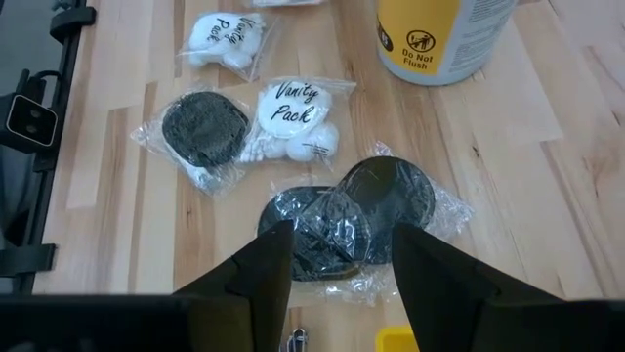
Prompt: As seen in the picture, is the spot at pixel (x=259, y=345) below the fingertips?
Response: Yes.

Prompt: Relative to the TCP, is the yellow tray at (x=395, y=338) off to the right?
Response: Yes.

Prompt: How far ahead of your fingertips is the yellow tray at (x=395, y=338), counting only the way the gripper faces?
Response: 4.9 cm.

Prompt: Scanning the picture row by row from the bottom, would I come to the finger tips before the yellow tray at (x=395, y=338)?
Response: No.

